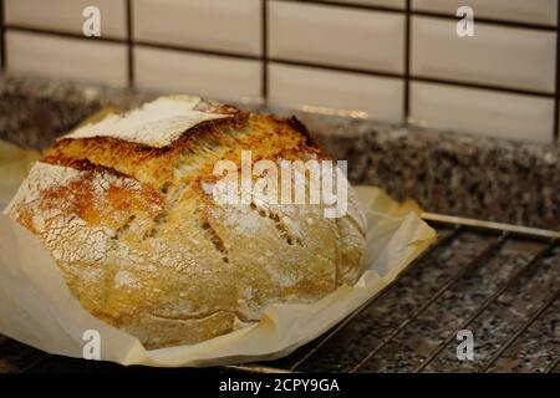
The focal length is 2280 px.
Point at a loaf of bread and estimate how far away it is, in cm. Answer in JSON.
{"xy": [178, 225], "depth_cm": 149.9}
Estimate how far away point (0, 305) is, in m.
1.499
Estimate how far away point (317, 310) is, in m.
1.497
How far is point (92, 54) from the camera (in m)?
1.893
